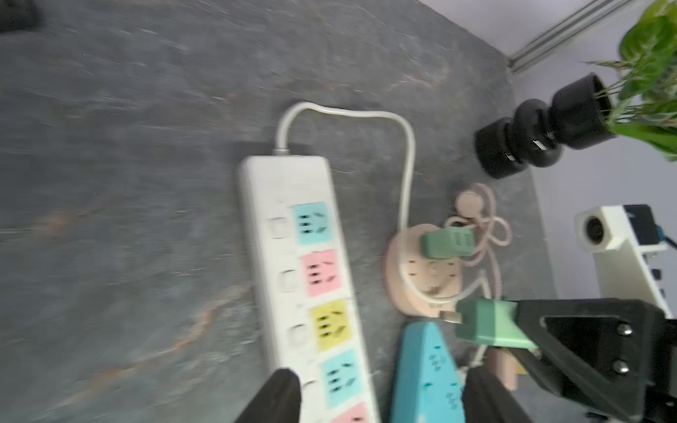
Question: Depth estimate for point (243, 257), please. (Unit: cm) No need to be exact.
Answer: 29 centimetres.

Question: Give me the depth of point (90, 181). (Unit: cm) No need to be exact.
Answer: 25 centimetres.

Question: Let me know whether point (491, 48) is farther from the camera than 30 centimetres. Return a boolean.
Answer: True

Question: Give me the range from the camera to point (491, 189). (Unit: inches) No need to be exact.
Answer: 20 inches.

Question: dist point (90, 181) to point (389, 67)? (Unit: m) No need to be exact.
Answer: 0.35 metres.

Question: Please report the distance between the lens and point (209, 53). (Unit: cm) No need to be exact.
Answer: 31 centimetres.

